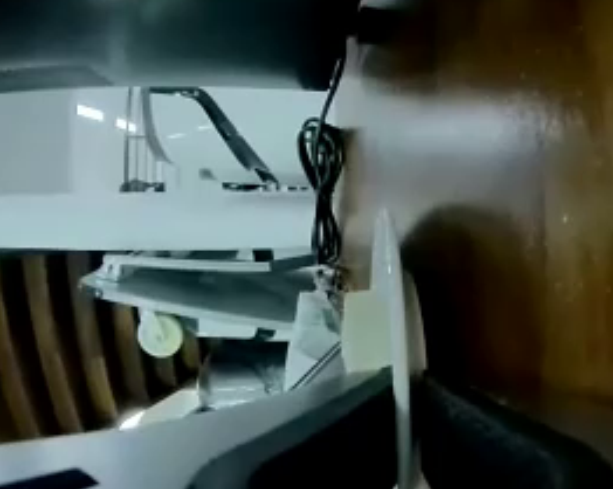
sensor-to-surface at (x=186, y=122) distance - 1.49 m
depth reading for the surface at (x=263, y=237) - 1.36 m
range the surface at (x=263, y=237) to the surface at (x=167, y=239) - 0.36 m
the surface at (x=258, y=164)/the surface at (x=160, y=415) closer to camera - the surface at (x=258, y=164)
camera-to-surface at (x=286, y=129) distance - 1.56 m
